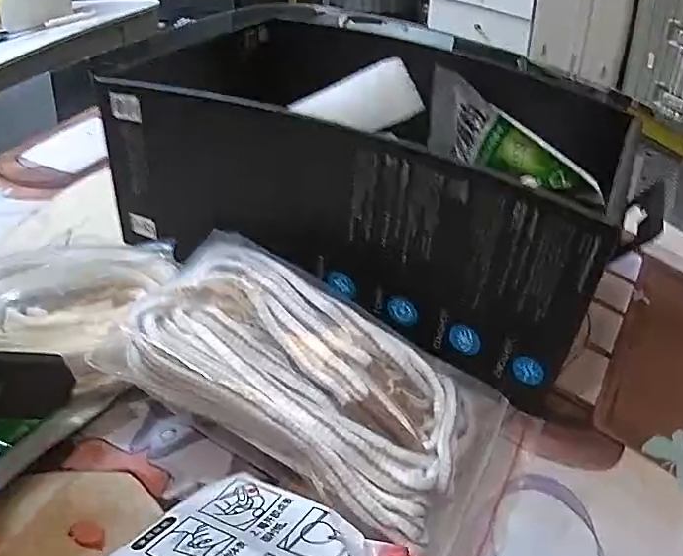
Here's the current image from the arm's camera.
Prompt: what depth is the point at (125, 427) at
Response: approximately 16.9 cm

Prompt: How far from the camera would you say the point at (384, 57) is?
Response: approximately 27.0 cm

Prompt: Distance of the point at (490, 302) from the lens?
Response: approximately 17.4 cm

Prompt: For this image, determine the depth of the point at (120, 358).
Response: approximately 14.9 cm

